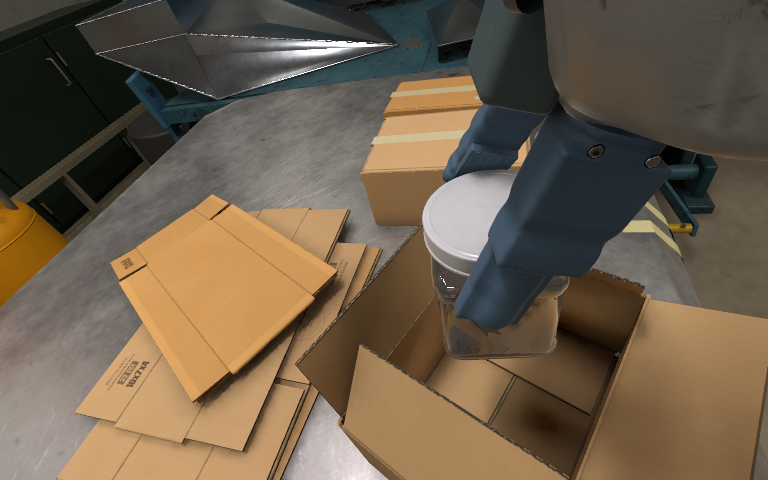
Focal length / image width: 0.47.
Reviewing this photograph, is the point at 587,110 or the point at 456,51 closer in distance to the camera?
the point at 587,110

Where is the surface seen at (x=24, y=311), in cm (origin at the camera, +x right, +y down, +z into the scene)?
(-67.4, 13.4, 70.1)

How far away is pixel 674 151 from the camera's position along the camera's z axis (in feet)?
5.77

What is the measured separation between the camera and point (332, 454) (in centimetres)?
40.8

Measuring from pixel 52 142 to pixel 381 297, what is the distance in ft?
9.70

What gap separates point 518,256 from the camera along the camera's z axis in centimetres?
13.9

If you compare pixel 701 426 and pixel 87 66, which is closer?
pixel 701 426

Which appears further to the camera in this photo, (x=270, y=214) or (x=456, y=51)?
(x=456, y=51)

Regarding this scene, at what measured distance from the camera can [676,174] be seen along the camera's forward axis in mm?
1568

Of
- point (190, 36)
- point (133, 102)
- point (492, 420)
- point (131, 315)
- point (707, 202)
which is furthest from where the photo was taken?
point (133, 102)

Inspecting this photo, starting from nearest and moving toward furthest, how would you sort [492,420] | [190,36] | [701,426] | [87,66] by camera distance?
[701,426] < [492,420] < [190,36] < [87,66]

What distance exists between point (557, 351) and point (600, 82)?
0.43 metres

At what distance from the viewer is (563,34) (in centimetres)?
6.2

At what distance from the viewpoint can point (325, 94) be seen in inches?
44.71

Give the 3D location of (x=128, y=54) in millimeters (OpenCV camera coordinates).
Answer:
(-988, -717, 1445)

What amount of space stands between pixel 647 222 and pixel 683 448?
38.3cm

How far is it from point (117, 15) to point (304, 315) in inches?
60.28

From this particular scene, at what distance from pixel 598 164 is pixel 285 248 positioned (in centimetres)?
53.9

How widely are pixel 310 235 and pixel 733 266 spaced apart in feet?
5.32

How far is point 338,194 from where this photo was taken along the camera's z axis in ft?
2.46

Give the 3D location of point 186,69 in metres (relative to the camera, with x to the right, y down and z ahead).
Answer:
(-0.760, -0.656, 1.439)

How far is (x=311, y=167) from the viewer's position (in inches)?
33.39

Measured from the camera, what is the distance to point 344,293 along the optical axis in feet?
1.79
